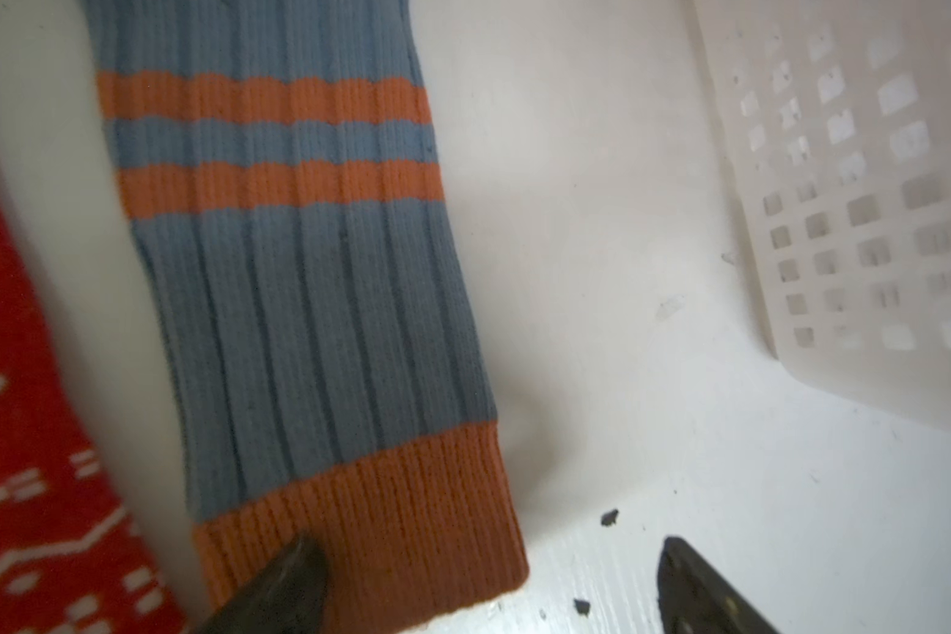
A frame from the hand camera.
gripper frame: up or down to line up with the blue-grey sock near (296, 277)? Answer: up
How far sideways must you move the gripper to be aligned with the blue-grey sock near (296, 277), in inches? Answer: left: 1.8
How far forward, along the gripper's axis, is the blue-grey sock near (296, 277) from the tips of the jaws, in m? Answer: 0.028
